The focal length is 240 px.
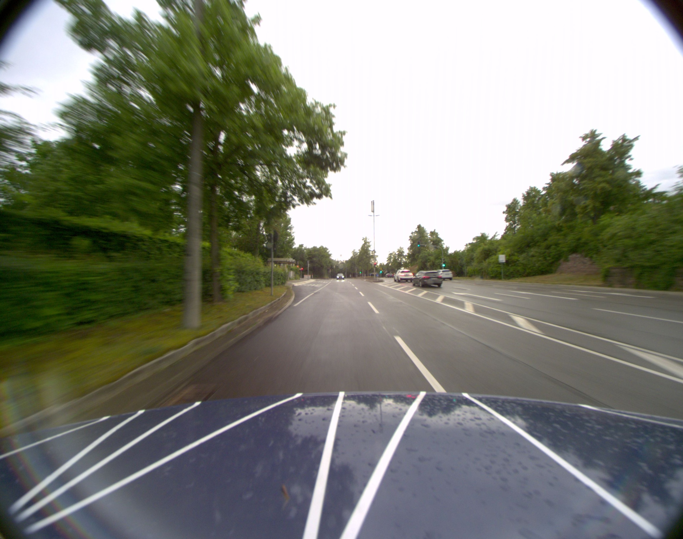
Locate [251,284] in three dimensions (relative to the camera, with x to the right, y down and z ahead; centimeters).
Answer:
(-442, 58, 1161)

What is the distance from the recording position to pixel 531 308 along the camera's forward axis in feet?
32.6

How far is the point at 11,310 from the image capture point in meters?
3.09

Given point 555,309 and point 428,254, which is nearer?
point 555,309

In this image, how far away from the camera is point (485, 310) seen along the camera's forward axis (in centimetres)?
938

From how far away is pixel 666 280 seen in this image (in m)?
12.0

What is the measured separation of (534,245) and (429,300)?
22256 mm

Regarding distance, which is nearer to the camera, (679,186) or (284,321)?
(284,321)

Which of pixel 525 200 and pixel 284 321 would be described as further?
pixel 525 200

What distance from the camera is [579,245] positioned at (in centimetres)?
2088

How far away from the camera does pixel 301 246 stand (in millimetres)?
67855

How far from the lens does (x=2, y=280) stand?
2944 millimetres

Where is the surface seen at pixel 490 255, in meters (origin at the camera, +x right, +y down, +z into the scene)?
(19.36, -2.14, 31.44)

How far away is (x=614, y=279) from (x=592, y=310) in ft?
29.6

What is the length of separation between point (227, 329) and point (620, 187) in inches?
1169

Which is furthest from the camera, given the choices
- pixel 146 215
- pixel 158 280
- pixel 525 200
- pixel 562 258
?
pixel 525 200

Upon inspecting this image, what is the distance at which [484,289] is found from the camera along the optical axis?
18041 mm

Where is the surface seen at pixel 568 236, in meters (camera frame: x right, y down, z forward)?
(22.17, -3.48, 23.59)

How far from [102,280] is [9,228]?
428cm

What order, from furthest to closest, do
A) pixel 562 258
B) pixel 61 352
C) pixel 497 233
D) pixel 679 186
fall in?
pixel 497 233 → pixel 562 258 → pixel 679 186 → pixel 61 352

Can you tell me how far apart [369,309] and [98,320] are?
8249 mm

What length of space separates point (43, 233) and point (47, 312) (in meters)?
4.99

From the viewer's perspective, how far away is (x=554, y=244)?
2358cm
